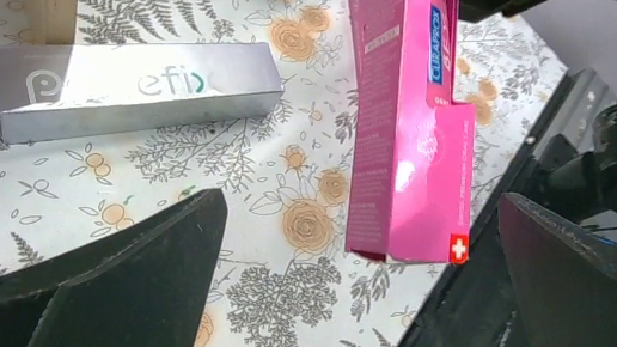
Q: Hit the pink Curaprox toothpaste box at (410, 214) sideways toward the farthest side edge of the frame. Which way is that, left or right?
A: left
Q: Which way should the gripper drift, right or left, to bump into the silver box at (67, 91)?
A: left
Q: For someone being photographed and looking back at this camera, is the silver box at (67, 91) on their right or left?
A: right
